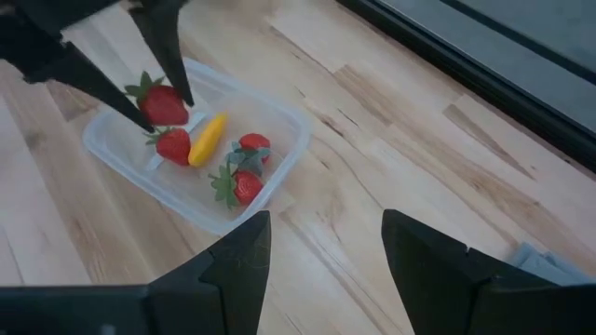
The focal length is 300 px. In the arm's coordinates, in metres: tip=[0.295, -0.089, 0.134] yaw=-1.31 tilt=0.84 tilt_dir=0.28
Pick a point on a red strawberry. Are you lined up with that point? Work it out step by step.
Red strawberry: pixel (253, 140)
Where the gripper would land if it went straight down: (316, 280)
Gap right in the picture ≈ -0.054 m
Gap up in the picture ≈ 0.116 m
Picture right, in the arm's axes = (cos(yaw), sin(yaw)) = (cos(-1.31), sin(-1.31)) = (0.258, -0.966)
Picture up, in the arm's axes = (-sin(yaw), cos(yaw)) = (0.966, 0.258)
Move = gap right × picture right + gap up × picture up = -0.054 × (0.258, -0.966) + 0.116 × (0.966, 0.258) = (0.098, 0.082) m
New position = tip + move = (0.295, -0.089) + (0.098, 0.082) = (0.393, -0.007) m
Distance to move = √(0.098² + 0.082²) = 0.128 m
Lined up (within 0.02 m)? 0.128 ≥ 0.02, so no
